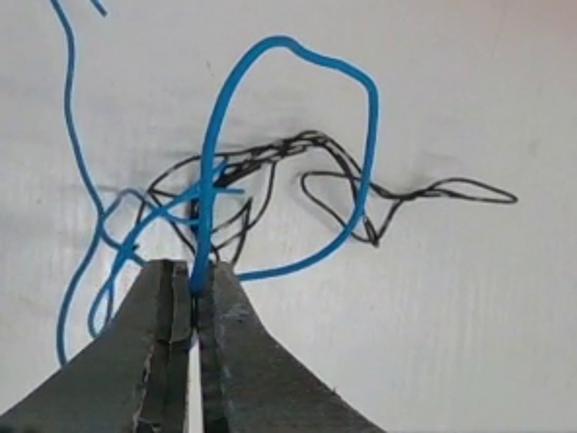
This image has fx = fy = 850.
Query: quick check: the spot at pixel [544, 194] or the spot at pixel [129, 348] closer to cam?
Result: the spot at pixel [129, 348]
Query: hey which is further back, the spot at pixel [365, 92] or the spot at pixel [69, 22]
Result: the spot at pixel [365, 92]
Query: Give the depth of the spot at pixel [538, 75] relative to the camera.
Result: around 363 millimeters
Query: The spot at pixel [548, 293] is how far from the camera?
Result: around 365 millimeters
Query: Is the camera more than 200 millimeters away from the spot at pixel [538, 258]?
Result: yes
